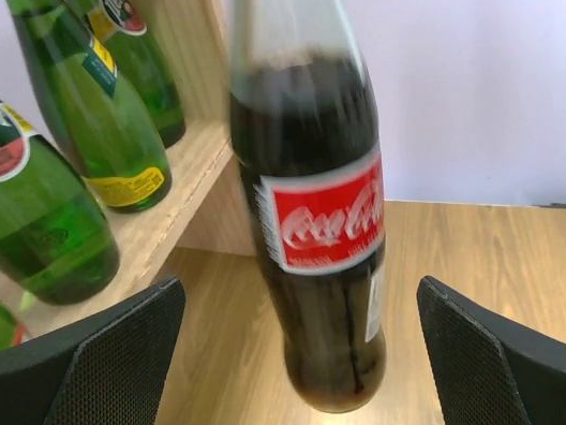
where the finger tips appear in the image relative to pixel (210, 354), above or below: above
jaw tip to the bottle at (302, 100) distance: 6 cm
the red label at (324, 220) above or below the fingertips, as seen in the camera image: above
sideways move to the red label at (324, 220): 1 cm right
